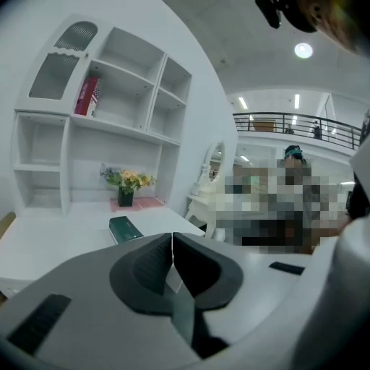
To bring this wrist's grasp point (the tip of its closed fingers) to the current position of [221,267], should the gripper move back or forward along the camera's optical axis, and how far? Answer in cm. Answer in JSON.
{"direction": "back", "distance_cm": 5.8}

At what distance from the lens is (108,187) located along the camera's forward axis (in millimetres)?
706

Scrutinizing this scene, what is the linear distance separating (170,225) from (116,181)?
451mm

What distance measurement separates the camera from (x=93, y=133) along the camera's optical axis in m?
0.534

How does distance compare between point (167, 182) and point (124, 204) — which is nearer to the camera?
point (124, 204)

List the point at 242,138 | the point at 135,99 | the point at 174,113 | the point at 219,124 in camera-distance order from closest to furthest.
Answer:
the point at 135,99 < the point at 174,113 < the point at 219,124 < the point at 242,138

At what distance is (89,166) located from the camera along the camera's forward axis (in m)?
0.572

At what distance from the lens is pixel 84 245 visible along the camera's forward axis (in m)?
0.289

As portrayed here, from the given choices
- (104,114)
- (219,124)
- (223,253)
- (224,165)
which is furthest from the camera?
(224,165)

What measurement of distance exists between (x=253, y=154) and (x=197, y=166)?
13.509 ft

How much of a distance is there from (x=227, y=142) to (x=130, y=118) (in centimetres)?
176.2

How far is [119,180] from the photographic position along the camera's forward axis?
653mm

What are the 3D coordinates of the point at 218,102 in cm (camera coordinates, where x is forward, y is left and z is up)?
(143.3, -54.9, 125.9)

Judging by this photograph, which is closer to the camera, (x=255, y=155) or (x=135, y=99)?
(x=135, y=99)

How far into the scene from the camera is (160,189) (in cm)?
95.0

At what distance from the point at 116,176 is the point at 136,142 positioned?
33.8cm

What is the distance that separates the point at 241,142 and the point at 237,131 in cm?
221.3

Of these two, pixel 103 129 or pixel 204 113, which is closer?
pixel 103 129

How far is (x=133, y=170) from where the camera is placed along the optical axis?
823 millimetres

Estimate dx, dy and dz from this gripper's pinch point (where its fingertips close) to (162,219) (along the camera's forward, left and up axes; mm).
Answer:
(566, 139, -173)

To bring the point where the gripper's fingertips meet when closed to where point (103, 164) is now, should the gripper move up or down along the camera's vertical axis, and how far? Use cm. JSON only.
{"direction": "up", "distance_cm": 18.2}

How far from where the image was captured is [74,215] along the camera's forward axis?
15.94 inches

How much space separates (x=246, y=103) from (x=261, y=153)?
2.238m

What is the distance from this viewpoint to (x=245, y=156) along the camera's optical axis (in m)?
4.563

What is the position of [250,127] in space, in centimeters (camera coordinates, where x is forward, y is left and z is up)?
(382.9, -269.5, 231.6)

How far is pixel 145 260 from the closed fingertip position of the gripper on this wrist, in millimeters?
52

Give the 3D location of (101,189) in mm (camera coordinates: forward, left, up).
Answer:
(669, 613, -38)
